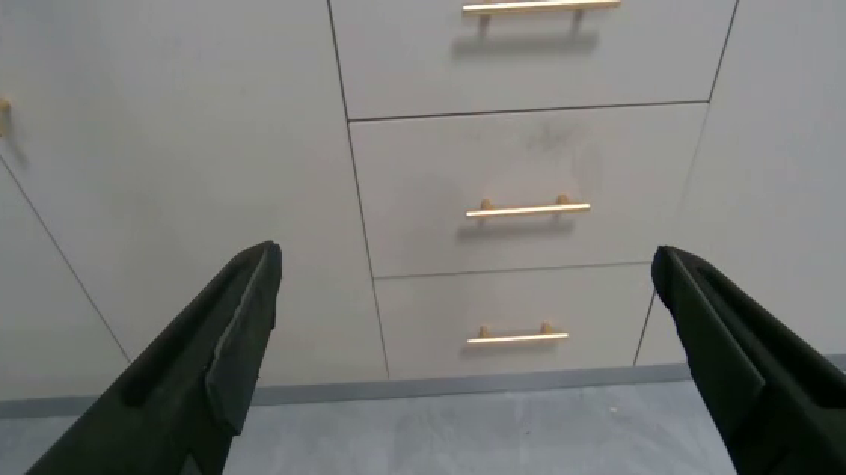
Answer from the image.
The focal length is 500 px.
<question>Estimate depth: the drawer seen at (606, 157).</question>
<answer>Estimated at 62 cm.</answer>
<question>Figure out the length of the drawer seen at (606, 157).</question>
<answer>Roughly 42 cm at its longest.</answer>
